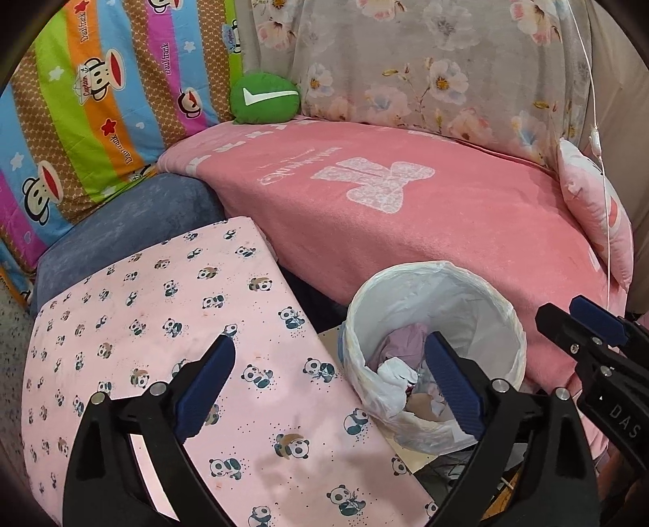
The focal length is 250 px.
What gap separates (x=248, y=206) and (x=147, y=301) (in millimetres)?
348

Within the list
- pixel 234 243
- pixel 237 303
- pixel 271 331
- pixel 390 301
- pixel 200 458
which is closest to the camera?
pixel 200 458

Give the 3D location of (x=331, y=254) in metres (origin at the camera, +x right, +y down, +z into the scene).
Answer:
(0.003, -0.022, 0.489)

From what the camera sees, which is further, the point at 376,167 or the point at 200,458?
the point at 376,167

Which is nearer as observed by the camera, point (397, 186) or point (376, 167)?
point (397, 186)

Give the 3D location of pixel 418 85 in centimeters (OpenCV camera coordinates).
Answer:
(32.6, -66.8, 70.4)

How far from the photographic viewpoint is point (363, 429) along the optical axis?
0.207 m

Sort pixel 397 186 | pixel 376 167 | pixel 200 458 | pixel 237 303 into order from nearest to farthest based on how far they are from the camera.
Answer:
pixel 200 458, pixel 237 303, pixel 397 186, pixel 376 167

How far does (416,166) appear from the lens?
0.572 metres

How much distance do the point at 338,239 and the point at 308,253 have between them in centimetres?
10.3

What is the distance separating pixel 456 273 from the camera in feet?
1.126

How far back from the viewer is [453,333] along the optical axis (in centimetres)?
39.7

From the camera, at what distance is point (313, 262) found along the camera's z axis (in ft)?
1.769

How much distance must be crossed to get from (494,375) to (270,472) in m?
0.315

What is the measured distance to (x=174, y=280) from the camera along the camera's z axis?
14.24 inches

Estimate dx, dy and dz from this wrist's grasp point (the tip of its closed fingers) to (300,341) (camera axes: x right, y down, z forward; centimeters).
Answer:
(-3.5, 5.5, 15.7)

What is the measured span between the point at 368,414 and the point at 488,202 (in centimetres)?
47.5

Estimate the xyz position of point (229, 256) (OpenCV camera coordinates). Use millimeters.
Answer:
(-172, -16, 405)

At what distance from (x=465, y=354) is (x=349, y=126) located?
2.982 ft

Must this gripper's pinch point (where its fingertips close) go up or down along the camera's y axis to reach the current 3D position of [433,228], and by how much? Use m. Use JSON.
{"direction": "up", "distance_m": 0.096}

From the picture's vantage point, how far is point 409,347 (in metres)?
0.388

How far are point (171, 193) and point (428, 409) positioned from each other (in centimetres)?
88.4

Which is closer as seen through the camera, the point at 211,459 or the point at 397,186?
the point at 211,459

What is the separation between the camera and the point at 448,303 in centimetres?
37.9

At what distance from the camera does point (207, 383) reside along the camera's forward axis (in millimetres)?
83

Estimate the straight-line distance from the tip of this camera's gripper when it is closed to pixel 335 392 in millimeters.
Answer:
147

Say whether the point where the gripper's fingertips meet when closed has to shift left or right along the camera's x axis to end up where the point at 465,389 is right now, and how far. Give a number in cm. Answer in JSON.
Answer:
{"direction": "right", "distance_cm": 4.9}
